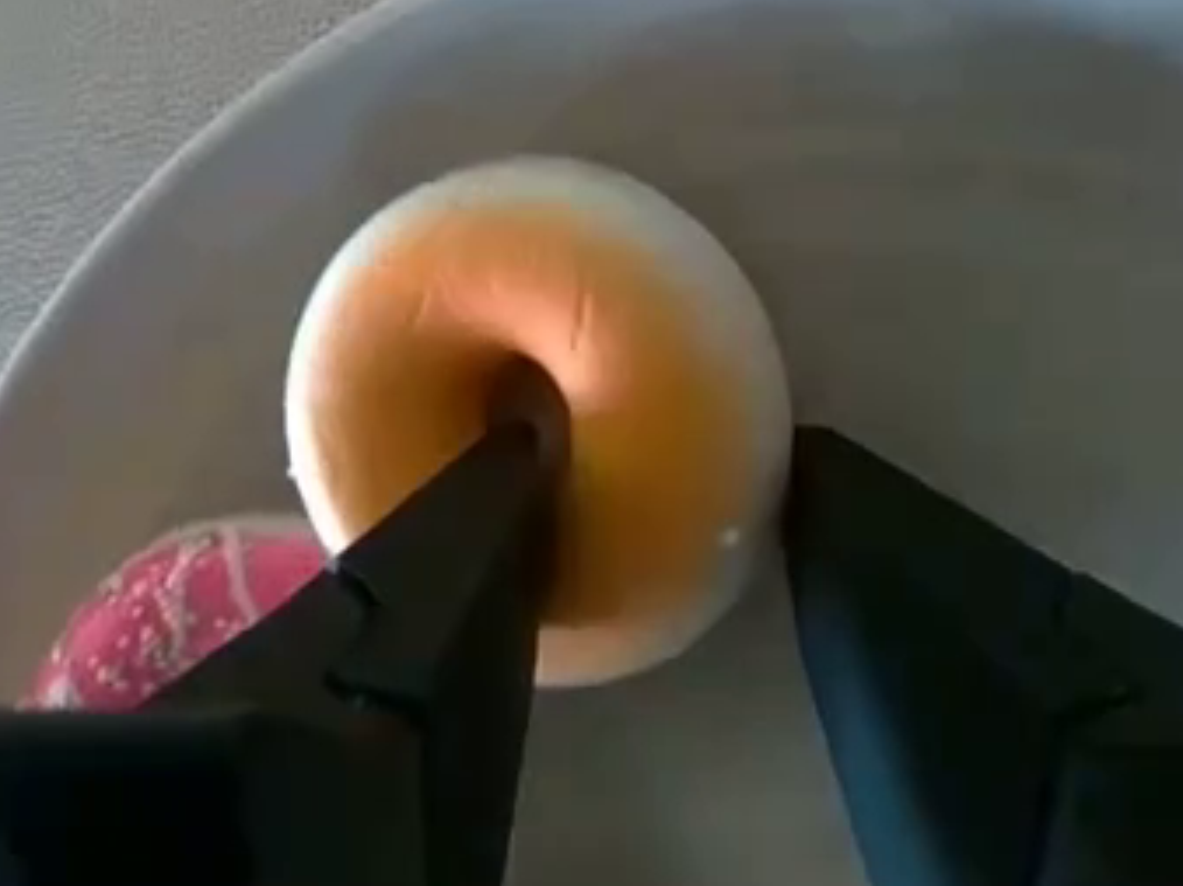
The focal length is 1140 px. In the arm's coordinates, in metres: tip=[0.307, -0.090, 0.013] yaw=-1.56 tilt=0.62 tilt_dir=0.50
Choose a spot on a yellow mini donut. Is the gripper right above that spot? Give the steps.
Yellow mini donut: at (642, 316)
Spot straight below the gripper: (683, 488)
Offset right in the image: about 0.001 m
Offset up in the image: about 0.014 m
Image right, in the arm's axes = (cos(yaw), sin(yaw)) = (cos(-1.56), sin(-1.56)) = (0.011, -1.000)
Image up, in the arm's axes = (-sin(yaw), cos(yaw)) = (1.000, 0.011)
Move = offset right * image right + offset up * image up = 0.001 * (0.011, -1.000) + 0.014 * (1.000, 0.011) = (0.014, -0.001) m
Goal = tip + move = (0.307, -0.090) + (0.014, -0.001) = (0.321, -0.091) m
Length of the move = sqrt(0.014^2 + (-0.001)^2) = 0.014 m
Lined up (within 0.02 m)? 0.014 < 0.02, so yes
